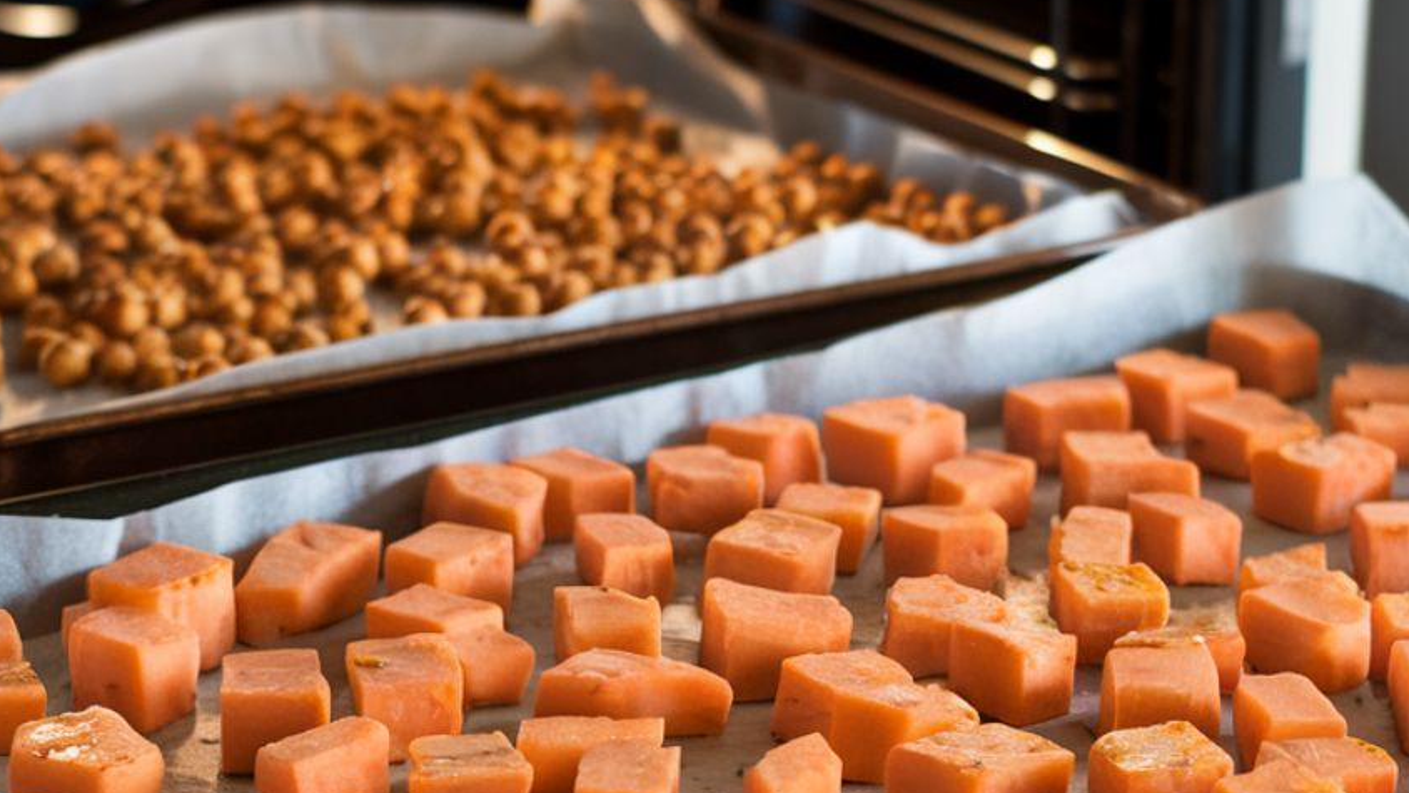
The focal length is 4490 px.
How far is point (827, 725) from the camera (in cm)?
76.1
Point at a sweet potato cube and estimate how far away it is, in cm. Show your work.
Location: (636, 690)
Opposite edges: (540, 680), (732, 703)
Size in the image = √((732 − 540)² + (703 − 680)²) = 193 px
Physical size ≈ 3.3 cm
Distance from the camera = focal length × physical size ÷ size in the image = 4490 × 3.3 ÷ 193 = 76.8 cm
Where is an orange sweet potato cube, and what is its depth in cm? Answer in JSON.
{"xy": [977, 783], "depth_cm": 73.3}
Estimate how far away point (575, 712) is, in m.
0.768
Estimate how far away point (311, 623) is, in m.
0.808
